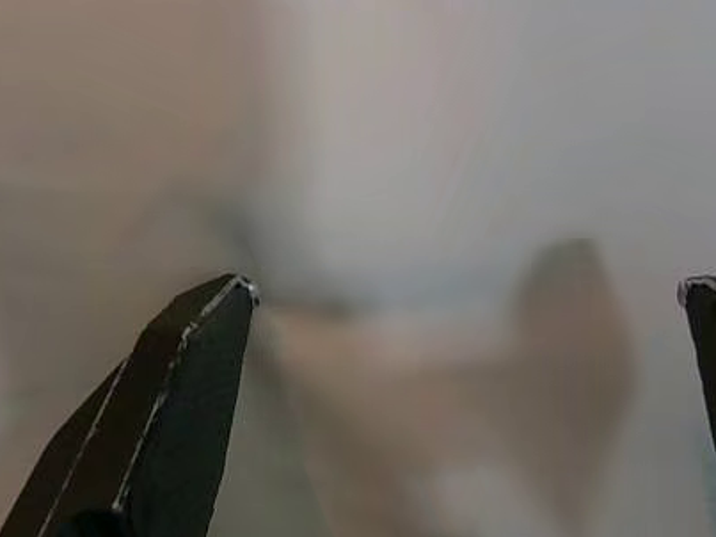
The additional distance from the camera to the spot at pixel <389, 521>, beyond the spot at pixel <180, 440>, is four centimetres.
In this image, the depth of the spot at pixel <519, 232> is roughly twelve centimetres.
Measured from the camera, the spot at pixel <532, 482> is twelve centimetres away.
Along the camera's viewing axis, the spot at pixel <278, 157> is eleven centimetres out.
